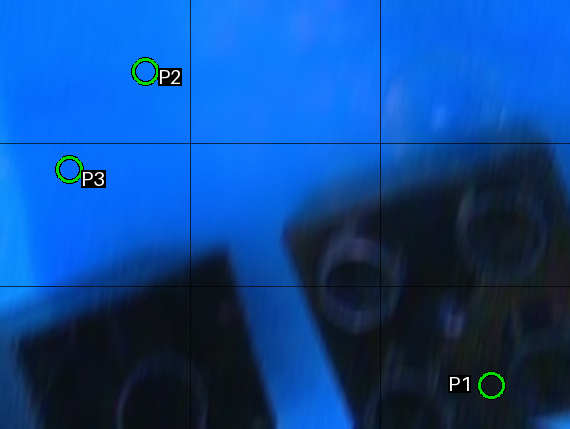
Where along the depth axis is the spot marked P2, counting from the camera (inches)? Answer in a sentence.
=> I'd estimate 4.8 inches.
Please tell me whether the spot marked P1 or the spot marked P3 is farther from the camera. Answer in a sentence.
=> The spot marked P3 is the farther one.
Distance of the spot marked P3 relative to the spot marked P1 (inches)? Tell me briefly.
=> Looks like 2.6 inches.
